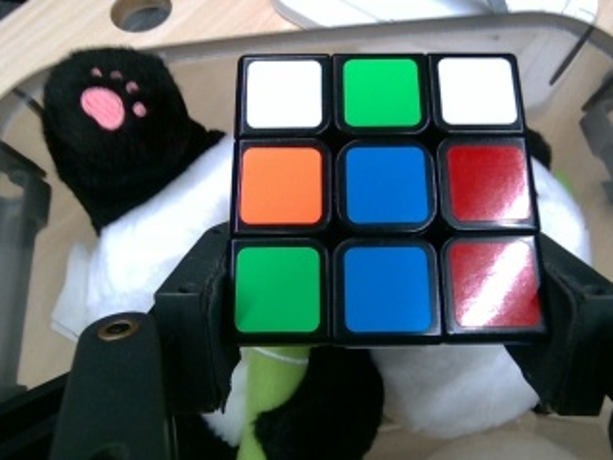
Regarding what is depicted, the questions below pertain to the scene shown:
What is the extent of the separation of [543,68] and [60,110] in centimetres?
18.3

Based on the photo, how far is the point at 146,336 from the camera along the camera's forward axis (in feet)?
0.22

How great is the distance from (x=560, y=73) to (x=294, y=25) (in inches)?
9.11

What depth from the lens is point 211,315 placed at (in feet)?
0.24

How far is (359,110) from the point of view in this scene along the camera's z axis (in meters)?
0.09

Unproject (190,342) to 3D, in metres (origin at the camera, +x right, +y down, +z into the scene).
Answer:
(-0.019, 0.019, 0.071)

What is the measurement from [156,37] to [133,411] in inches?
13.77

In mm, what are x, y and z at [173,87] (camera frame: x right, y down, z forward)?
(-47, -50, 150)

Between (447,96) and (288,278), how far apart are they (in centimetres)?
5.3

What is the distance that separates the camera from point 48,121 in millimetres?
148

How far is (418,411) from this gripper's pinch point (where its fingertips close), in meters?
0.08

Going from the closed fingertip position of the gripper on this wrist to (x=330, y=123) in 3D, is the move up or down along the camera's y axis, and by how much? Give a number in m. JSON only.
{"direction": "up", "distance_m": 0.031}

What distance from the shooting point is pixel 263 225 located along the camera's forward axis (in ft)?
0.28

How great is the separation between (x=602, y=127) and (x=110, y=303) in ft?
0.66

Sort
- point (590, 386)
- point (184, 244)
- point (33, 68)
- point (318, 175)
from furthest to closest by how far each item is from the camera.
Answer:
1. point (33, 68)
2. point (184, 244)
3. point (318, 175)
4. point (590, 386)

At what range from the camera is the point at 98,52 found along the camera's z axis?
145 mm

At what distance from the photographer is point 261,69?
0.10 metres

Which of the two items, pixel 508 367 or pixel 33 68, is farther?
pixel 33 68

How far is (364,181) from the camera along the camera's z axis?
3.41 inches

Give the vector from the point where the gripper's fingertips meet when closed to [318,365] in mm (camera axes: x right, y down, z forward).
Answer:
(-13, 36, 22)

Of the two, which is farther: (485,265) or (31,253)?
(31,253)

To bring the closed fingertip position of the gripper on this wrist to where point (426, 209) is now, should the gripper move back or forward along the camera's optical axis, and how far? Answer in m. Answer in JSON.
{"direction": "back", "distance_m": 0.029}

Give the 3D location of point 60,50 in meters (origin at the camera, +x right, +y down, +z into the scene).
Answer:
(-0.192, -0.141, 0.338)

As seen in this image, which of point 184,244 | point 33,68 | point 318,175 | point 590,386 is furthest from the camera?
point 33,68

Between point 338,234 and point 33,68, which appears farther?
point 33,68

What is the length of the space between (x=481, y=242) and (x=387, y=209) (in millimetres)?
20

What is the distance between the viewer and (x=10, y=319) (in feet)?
0.47
